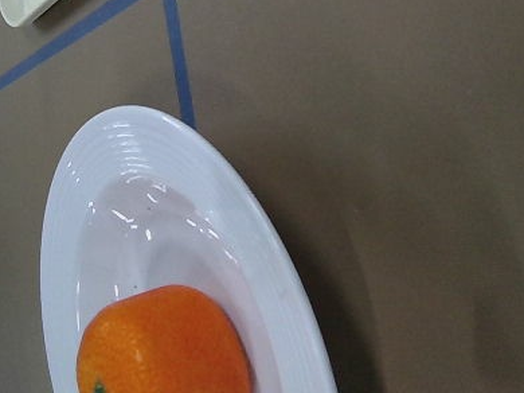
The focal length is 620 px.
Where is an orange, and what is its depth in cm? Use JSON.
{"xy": [163, 362], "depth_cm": 22.5}
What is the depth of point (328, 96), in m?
0.215
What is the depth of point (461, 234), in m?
0.178
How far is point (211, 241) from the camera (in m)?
0.258
